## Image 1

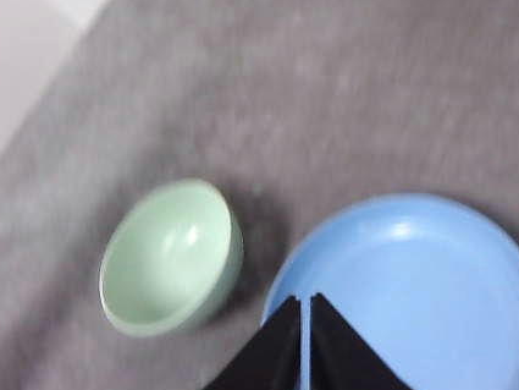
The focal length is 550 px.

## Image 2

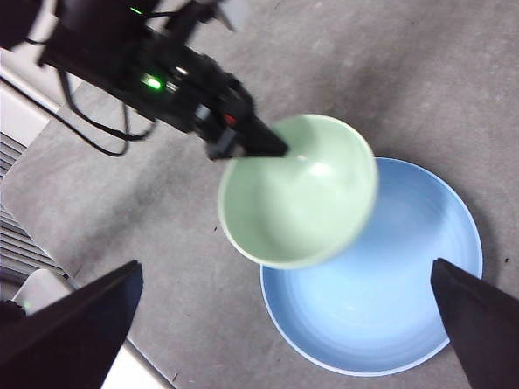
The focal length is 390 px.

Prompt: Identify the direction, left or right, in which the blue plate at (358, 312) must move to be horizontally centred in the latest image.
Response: Left.

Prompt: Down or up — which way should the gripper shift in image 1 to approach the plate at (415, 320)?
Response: Down.

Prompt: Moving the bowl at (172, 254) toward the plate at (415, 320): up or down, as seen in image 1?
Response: Down.

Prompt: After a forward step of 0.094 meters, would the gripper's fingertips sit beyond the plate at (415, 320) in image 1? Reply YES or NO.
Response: NO.

